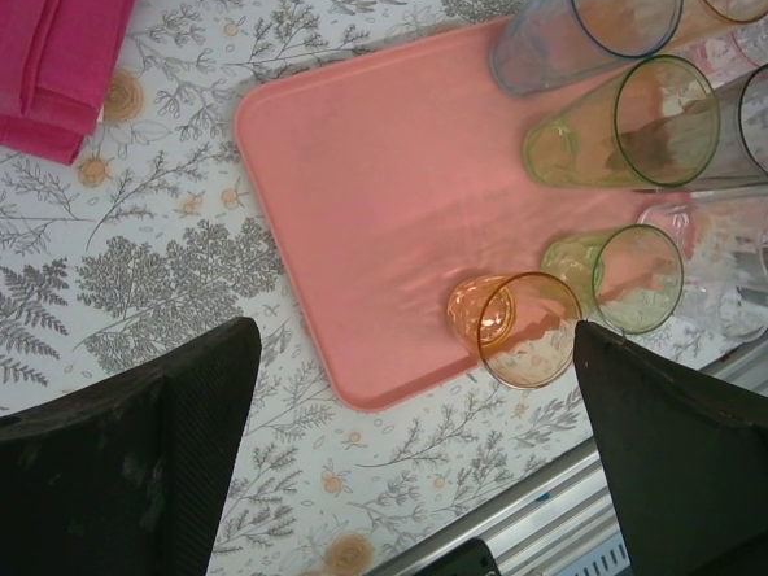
Input: Ignoring left-right and up-down, how far ahead of the fingers along the gripper's axis is the salmon-pink tray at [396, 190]?
Output: ~23.3 cm
Input: I need the distance between the fingertips and the magenta cloth at [56, 77].
Output: ~30.8 cm
Input: What lateral offset separates the salmon-pink tray from the gripper's fingertips?
Output: left 1.6 cm
